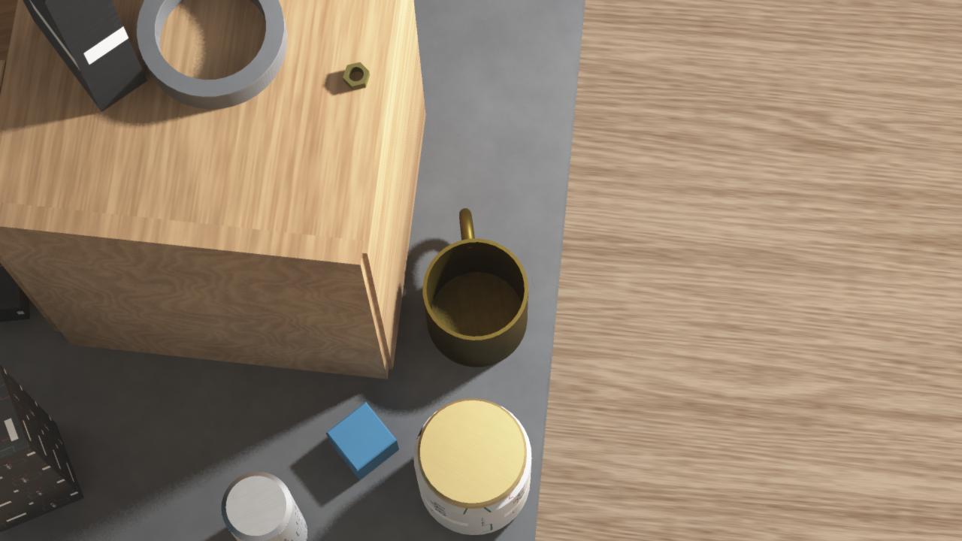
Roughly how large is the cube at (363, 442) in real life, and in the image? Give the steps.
Actual size ≈ 4.6 cm
Endpoints: (344, 417), (380, 463)
Size in pixels = √((380 − 344)² + (463 − 417)²) = 58 px
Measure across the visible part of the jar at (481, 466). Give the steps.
Actual size ≈ 8.8 cm
Endpoints: (414, 466), (530, 466)
Size in pixels = 530 − 414 = 116 px
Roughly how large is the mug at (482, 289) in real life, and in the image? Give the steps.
Actual size ≈ 10.3 cm
Endpoints: (445, 355), (506, 249)
Size in pixels = √((506 − 445)² + (355 − 249)²) = 122 px
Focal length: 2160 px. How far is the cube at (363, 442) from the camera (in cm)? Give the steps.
Depth = focal length × actual size / size in pixels = 2160 × 4.6 / 58 = 171.3 cm
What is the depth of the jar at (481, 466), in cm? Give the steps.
Depth = focal length × actual size / size in pixels = 2160 × 8.8 / 116 = 163.9 cm
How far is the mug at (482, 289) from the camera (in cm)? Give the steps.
Depth = focal length × actual size / size in pixels = 2160 × 10.3 / 122 = 182.4 cm
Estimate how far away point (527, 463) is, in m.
1.639
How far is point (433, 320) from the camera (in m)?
1.686
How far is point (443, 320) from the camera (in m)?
1.773
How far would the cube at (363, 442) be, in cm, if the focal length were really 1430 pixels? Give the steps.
Depth = focal length × actual size / size in pixels = 1430 × 4.6 / 58 = 113.4 cm
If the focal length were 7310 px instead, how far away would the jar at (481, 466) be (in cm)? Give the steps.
Depth = focal length × actual size / size in pixels = 7310 × 8.8 / 116 = 554.6 cm
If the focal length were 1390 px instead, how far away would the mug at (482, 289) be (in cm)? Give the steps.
Depth = focal length × actual size / size in pixels = 1390 × 10.3 / 122 = 117.4 cm
